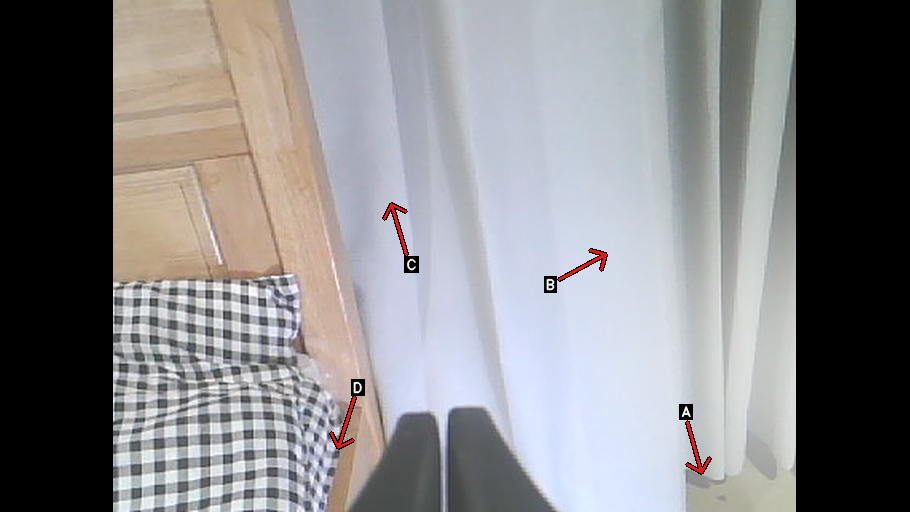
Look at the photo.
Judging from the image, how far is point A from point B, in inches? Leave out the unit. 20.6
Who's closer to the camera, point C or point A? point C
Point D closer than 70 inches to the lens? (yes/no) yes
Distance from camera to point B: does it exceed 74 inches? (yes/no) no
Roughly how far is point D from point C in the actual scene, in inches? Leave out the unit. 12.0
